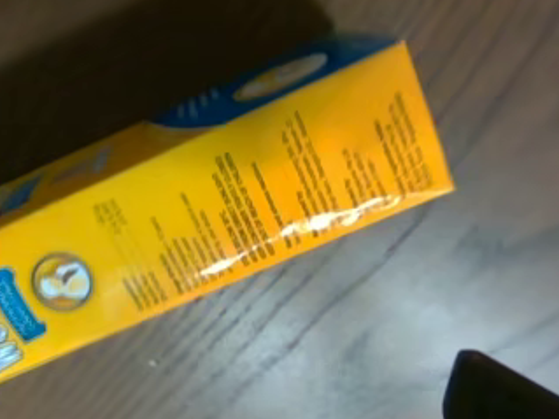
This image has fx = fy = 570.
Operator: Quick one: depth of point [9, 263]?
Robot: 5.4 inches
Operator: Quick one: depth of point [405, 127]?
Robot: 5.6 inches
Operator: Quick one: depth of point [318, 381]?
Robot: 9.1 inches
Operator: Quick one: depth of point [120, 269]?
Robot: 5.6 inches
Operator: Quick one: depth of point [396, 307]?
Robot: 8.9 inches
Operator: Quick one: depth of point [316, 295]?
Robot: 8.6 inches
